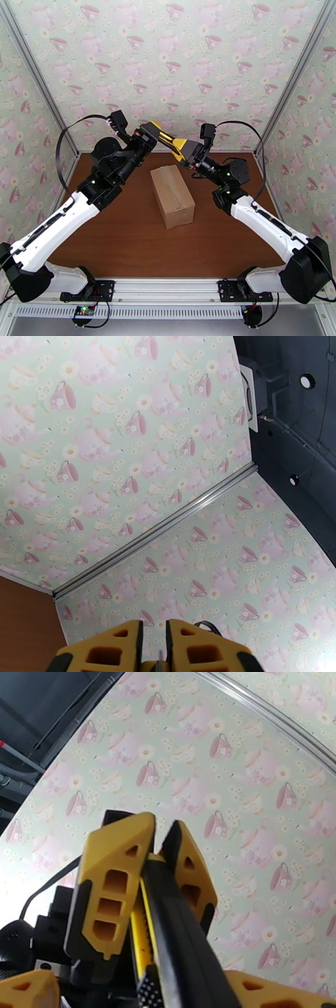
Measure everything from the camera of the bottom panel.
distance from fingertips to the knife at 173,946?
About 2.4 cm
